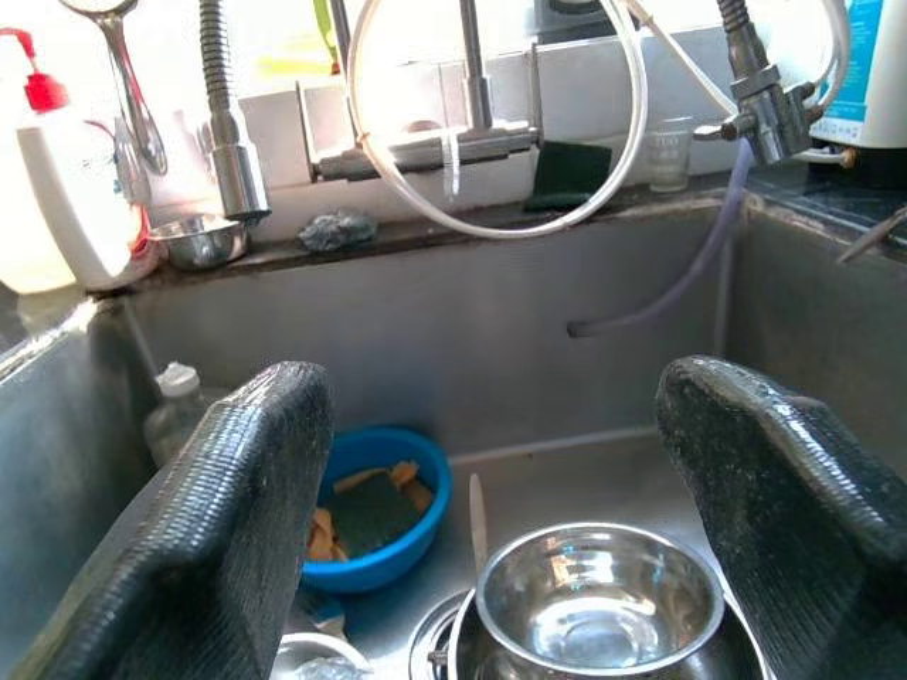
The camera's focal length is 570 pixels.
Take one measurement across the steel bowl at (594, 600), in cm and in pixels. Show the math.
Physical span ≈ 14.6 cm
Endpoints: (476, 600), (723, 600)
Apparent span = 723 − 476 = 247 px
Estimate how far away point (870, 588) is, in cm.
5.5
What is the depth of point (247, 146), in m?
0.269
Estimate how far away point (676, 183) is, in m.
0.490
